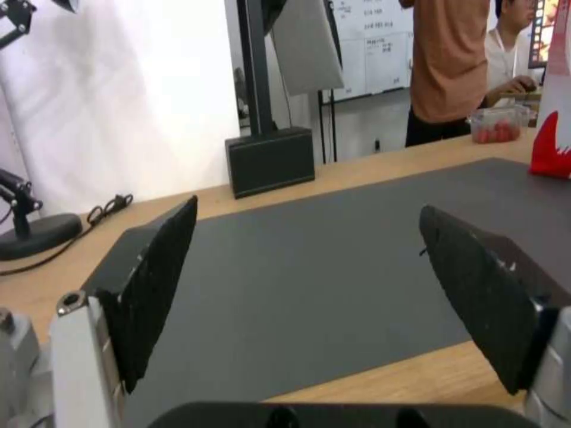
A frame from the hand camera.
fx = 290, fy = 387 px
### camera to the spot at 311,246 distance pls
~42 cm

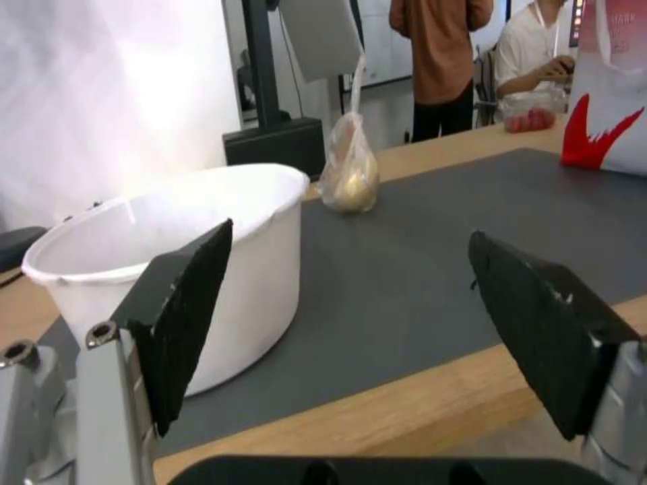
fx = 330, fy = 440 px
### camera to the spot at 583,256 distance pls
~32 cm

